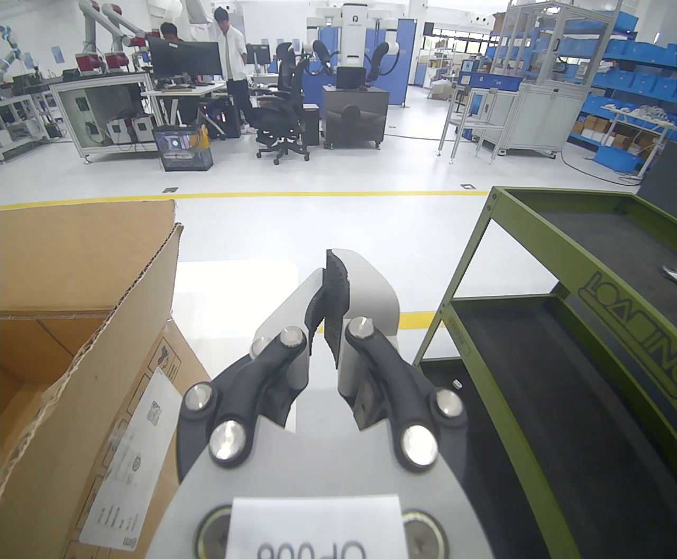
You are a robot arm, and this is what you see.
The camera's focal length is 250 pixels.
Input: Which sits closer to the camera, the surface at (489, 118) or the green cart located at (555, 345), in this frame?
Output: The green cart located at (555, 345)
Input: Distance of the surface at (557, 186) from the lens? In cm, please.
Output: About 262.6 centimeters
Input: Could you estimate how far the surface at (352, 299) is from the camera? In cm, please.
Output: About 10.4 centimeters
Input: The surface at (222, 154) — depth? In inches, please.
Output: About 122.3 inches
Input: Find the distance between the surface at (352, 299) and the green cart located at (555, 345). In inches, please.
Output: About 31.8 inches
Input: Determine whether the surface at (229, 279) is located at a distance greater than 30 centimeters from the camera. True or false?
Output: True
